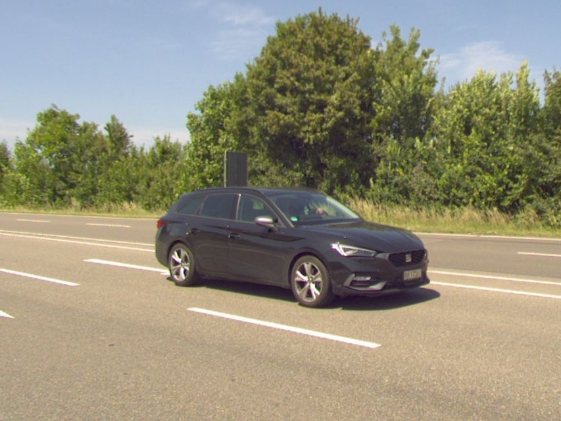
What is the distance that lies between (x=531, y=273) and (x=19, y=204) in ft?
145

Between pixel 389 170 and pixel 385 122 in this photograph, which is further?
pixel 385 122

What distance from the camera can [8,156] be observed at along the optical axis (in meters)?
60.2

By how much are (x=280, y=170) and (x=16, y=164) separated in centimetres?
2549

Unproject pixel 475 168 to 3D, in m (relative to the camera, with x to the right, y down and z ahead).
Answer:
(7.05, -1.48, 23.04)

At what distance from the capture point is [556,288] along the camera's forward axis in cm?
898

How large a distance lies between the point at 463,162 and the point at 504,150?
182cm

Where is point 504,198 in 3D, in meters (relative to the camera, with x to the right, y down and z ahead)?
(7.82, -0.37, 22.18)

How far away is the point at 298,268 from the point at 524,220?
15.5 m

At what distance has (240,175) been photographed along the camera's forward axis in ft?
95.2

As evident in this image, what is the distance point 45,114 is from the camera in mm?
46813

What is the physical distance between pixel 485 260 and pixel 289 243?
18.7 feet

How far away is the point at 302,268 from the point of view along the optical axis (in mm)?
8258

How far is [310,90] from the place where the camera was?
2690cm

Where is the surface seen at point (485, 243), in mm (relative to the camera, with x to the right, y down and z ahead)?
(5239, 819, 16345)

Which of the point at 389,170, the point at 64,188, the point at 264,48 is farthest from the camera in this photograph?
the point at 64,188

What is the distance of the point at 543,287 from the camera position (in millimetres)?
9094

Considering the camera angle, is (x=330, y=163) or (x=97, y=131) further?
(x=97, y=131)

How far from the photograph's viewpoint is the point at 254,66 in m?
33.6

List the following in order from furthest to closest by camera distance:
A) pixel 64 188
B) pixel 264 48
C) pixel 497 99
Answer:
1. pixel 64 188
2. pixel 264 48
3. pixel 497 99

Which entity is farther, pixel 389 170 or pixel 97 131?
pixel 97 131

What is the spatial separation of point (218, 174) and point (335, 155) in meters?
7.66

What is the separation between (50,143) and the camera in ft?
149
